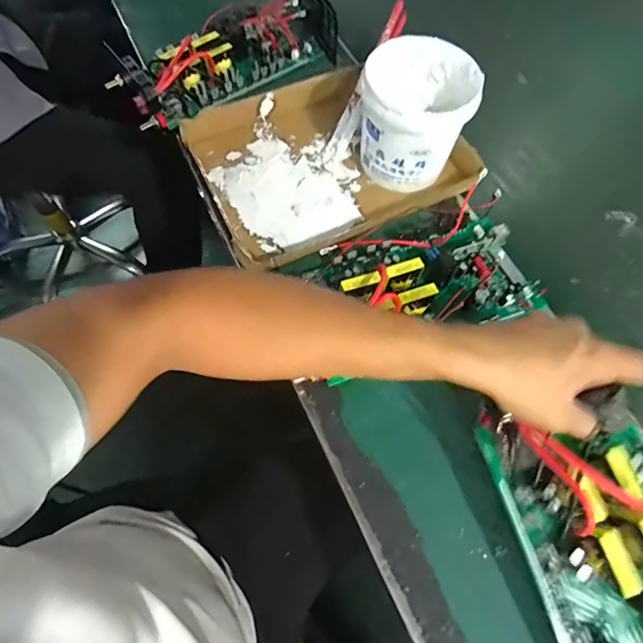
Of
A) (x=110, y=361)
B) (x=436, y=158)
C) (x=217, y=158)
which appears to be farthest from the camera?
(x=217, y=158)

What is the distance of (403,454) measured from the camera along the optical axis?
40.1 cm

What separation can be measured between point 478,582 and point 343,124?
0.519 meters

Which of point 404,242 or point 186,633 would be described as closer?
point 186,633

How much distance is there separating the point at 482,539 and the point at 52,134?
967 mm

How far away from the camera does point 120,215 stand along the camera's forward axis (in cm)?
127.1

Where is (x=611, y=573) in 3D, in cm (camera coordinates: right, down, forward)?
(20.4, 17.7, 30.3)

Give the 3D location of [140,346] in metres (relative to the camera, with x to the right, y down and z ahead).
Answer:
(-0.113, 0.015, 0.270)

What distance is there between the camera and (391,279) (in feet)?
1.479

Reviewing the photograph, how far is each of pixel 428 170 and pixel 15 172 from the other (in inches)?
32.18

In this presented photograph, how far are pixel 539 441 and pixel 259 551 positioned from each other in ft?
1.223

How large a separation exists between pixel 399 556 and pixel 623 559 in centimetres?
16.5

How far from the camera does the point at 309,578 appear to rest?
0.538 m

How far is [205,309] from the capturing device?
11.22 inches

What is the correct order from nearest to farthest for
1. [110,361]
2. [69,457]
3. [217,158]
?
[69,457] < [110,361] < [217,158]

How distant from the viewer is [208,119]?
0.551m

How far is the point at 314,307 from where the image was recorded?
29.1cm

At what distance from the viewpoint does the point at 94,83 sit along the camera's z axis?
3.071ft

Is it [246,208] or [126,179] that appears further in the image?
[126,179]

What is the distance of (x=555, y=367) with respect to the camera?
0.279 meters

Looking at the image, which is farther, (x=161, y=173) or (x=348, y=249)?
(x=161, y=173)

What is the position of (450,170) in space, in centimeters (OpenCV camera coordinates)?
(16.5, -19.3, 54.9)

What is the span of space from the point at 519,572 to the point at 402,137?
42.7 centimetres
